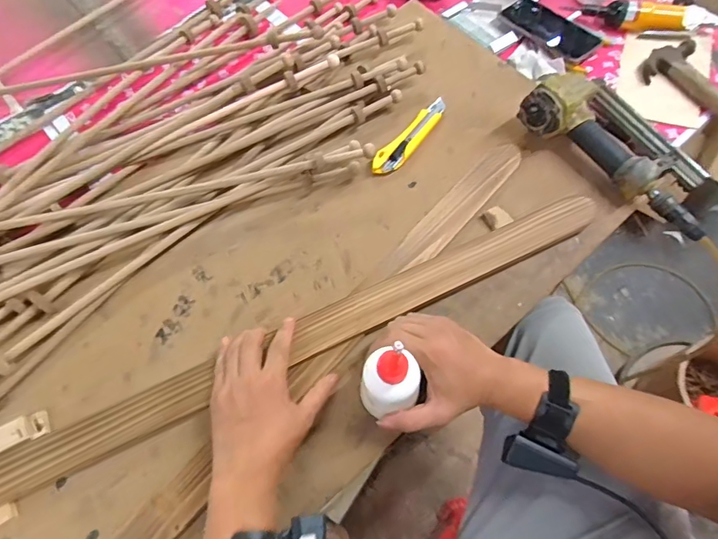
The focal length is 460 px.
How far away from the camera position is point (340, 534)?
879 millimetres

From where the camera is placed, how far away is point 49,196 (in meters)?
0.602

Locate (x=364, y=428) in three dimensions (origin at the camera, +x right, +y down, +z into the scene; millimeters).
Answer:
(6, 173, 498)

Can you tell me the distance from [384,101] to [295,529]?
54.2 centimetres

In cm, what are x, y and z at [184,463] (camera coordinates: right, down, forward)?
(-18.4, 20.6, 48.7)

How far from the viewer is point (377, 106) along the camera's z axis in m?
0.660

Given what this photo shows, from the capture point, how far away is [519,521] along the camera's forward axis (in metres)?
0.499

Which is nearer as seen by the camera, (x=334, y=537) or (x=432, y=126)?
(x=432, y=126)

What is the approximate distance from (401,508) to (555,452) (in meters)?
0.646

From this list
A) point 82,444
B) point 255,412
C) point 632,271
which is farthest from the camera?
point 632,271

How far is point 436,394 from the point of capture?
1.522ft

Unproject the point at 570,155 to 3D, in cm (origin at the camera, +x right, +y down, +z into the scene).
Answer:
(28.7, -15.3, 62.5)

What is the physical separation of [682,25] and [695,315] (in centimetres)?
72.5

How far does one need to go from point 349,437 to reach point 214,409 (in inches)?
5.70

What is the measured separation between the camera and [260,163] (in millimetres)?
633

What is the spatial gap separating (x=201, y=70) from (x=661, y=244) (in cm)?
116.3

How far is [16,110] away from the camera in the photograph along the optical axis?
0.726 meters

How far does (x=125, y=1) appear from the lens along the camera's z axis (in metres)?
0.790

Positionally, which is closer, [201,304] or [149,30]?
[201,304]

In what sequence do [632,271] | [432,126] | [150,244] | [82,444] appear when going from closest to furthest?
1. [82,444]
2. [150,244]
3. [432,126]
4. [632,271]

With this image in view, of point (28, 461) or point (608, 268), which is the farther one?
point (608, 268)

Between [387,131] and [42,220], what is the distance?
1.524 ft

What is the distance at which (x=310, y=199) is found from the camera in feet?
2.046
